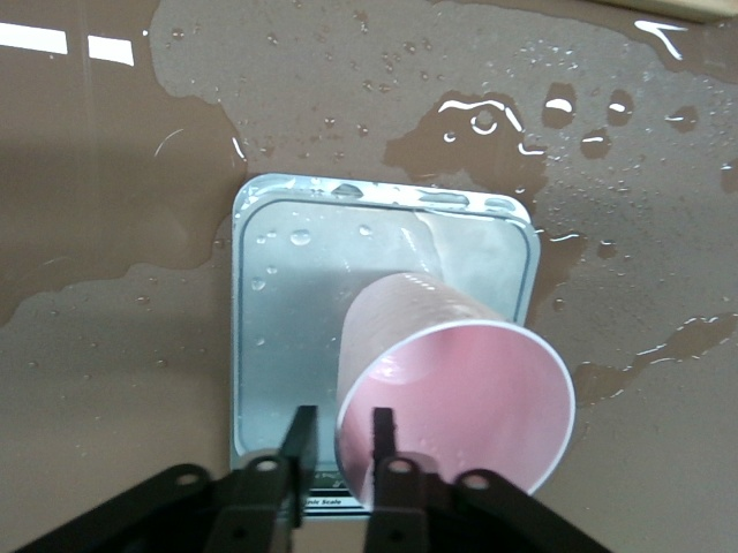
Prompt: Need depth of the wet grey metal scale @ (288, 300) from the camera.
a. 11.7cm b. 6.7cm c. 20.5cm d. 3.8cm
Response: c. 20.5cm

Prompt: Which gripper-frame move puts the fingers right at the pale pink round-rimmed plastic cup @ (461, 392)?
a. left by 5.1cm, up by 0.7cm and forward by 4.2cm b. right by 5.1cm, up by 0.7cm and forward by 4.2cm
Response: b. right by 5.1cm, up by 0.7cm and forward by 4.2cm

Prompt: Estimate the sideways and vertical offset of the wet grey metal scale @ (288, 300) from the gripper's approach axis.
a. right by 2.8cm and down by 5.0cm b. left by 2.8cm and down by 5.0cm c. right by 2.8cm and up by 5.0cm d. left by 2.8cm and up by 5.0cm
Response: d. left by 2.8cm and up by 5.0cm

